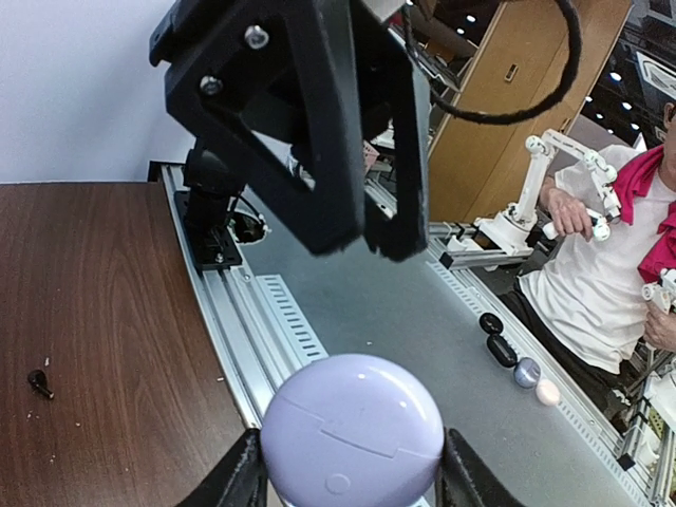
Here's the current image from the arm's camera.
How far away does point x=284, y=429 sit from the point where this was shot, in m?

Its depth is about 0.080 meters.

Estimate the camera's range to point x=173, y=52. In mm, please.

The depth is 98 millimeters.

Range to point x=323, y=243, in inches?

Maybe 3.3 inches.

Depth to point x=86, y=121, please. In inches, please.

It's about 18.4 inches away.

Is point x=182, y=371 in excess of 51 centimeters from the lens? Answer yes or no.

No.

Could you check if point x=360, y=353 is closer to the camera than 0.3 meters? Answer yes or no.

No.

